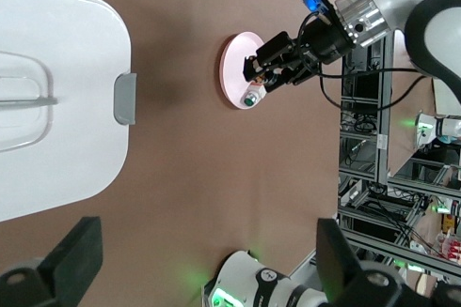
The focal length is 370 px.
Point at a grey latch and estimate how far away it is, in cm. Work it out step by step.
Position in the image: (125, 86)
Edges: (125, 74), (125, 124)
Span in the image = 124 - 74 = 50 px
True span ≈ 6.1 cm
Distance = focal length · true span / span in the image = 370 · 6.1 / 50 = 45.1 cm
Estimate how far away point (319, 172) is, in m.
1.269
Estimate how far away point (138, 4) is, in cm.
63.0
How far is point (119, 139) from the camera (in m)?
0.446
